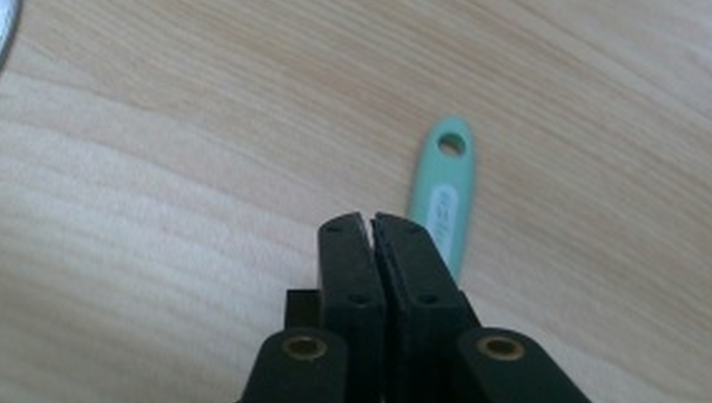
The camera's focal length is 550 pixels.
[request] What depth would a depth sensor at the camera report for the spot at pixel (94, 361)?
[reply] 124mm
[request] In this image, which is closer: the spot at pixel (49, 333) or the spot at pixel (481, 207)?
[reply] the spot at pixel (49, 333)
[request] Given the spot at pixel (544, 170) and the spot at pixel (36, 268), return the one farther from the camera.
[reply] the spot at pixel (544, 170)
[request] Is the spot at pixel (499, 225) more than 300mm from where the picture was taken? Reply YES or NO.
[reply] NO
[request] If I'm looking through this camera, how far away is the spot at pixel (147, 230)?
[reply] 135mm
